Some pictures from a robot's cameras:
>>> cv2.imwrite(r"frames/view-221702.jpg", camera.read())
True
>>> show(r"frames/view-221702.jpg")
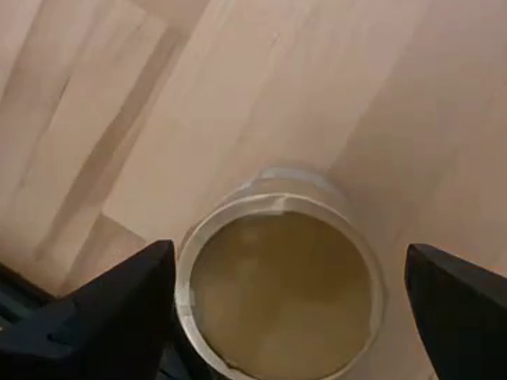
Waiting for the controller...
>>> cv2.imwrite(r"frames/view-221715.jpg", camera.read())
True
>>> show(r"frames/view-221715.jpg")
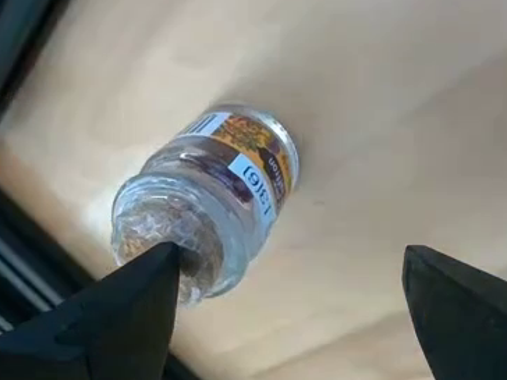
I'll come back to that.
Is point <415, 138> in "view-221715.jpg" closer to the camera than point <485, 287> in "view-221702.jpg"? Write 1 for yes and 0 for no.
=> 0
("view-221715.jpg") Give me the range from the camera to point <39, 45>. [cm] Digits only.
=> 15.8
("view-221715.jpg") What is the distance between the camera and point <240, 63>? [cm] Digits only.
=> 13.8
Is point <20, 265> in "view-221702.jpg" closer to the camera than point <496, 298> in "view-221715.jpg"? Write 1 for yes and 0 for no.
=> 0
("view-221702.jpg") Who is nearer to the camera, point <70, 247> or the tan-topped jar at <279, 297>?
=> tan-topped jar at <279, 297>
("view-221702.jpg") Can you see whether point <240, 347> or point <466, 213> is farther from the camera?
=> point <466, 213>
